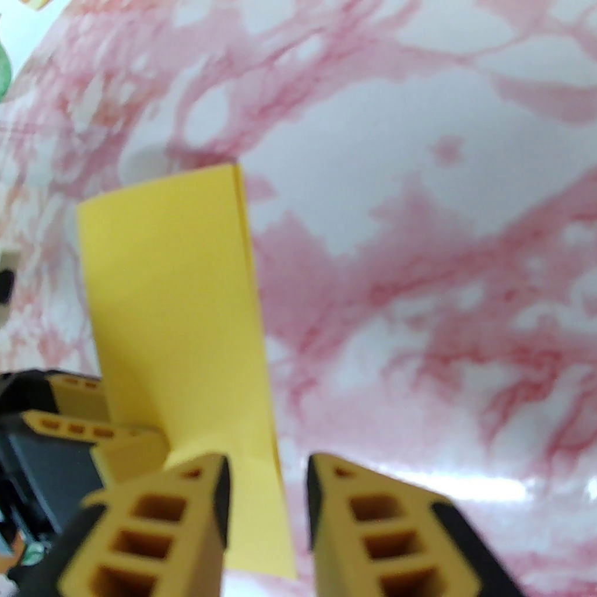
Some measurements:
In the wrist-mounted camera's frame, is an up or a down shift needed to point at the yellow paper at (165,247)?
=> up
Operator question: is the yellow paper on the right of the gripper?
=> no
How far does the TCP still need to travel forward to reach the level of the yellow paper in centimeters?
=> 8.9cm
